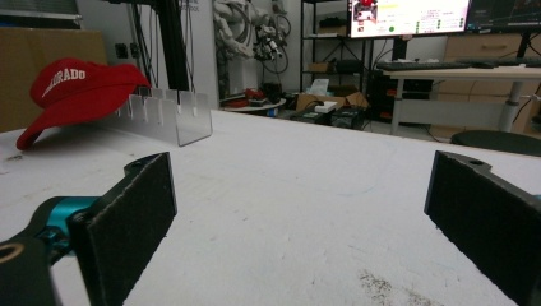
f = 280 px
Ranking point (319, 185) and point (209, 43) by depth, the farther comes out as point (209, 43).
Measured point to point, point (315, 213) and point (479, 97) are 252 centimeters apart.
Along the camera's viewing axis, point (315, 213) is 23 centimeters out.
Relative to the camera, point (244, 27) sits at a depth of 308 centimeters.
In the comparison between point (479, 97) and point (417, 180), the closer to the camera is point (417, 180).
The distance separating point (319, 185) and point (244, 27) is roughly 316 centimeters.
